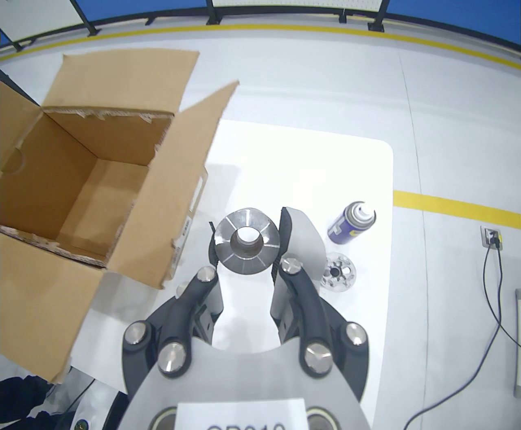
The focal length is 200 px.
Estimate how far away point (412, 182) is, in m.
1.057
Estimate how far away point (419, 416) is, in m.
0.673
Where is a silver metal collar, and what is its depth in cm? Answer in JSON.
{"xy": [247, 228], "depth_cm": 11.1}
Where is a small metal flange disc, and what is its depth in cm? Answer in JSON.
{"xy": [338, 272], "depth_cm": 29.9}
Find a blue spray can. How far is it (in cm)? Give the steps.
Location: (351, 223)
Edge pixels: (340, 215), (361, 233)
Size in pixels = √((361 − 340)² + (233 − 215)²) = 28 px
Physical size ≈ 3.9 cm
Distance from the camera = focal length × physical size / size in pixels = 200 × 3.9 / 28 = 27.9 cm
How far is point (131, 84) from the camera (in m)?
0.310
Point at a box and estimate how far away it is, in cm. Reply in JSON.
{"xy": [82, 183], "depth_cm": 45.5}
